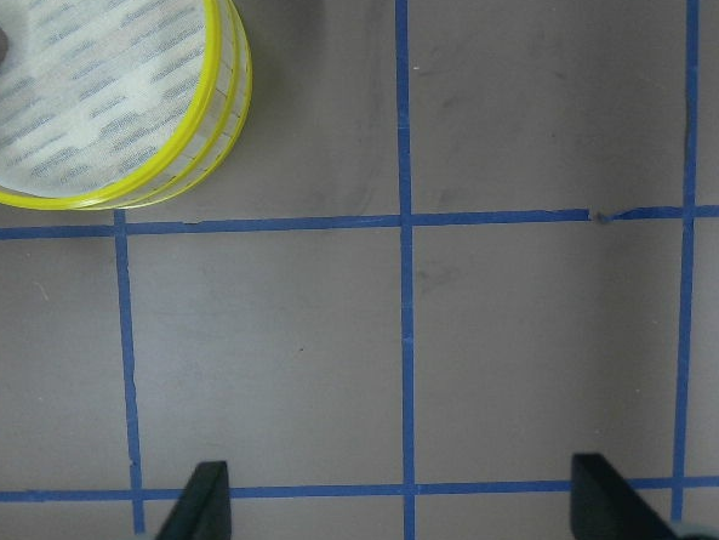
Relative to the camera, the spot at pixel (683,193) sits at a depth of 45.9 centimeters.
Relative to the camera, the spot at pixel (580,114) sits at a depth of 45.3 centimeters.
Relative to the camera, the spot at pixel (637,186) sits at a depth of 46.0 centimeters.
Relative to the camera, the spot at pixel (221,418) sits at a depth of 49.4 centimeters.
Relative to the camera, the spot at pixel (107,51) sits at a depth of 37.4 centimeters.
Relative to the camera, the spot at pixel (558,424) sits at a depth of 49.1 centimeters.
